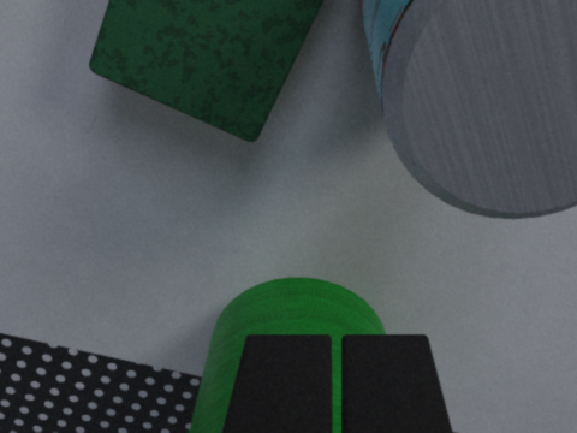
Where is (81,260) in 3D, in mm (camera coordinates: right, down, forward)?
(-97, 21, 313)

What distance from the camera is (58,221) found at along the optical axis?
30.3cm

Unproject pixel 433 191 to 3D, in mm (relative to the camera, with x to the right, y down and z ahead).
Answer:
(34, -6, 154)

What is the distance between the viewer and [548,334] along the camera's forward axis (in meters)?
0.322

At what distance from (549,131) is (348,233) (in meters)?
0.162

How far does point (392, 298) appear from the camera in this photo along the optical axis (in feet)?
1.036

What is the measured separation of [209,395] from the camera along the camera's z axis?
26.8 cm

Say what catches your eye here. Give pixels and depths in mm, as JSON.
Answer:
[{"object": "can", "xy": [525, 95], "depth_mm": 139}]

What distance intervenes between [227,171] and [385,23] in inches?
5.68

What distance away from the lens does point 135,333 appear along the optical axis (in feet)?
1.094

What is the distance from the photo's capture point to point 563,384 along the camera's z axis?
33.8 cm

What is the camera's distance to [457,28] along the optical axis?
13.3 centimetres

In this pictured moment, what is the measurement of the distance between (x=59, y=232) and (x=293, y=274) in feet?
0.358

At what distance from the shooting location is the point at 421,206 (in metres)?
0.290

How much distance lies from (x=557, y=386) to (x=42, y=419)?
277 millimetres
